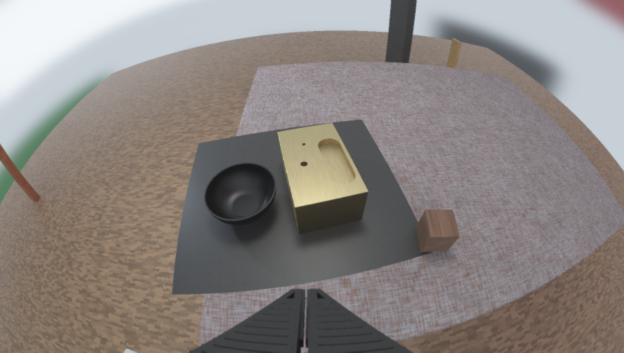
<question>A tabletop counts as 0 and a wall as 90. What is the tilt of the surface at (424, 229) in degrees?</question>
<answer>90</answer>
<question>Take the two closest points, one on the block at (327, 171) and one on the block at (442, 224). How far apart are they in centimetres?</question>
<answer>10.2</answer>
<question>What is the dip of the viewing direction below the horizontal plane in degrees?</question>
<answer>47</answer>
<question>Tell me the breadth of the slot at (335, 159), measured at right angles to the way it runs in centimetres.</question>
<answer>4.2</answer>
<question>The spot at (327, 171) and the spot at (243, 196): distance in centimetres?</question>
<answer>18.1</answer>
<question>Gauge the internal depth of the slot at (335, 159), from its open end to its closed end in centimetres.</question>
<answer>1.4</answer>
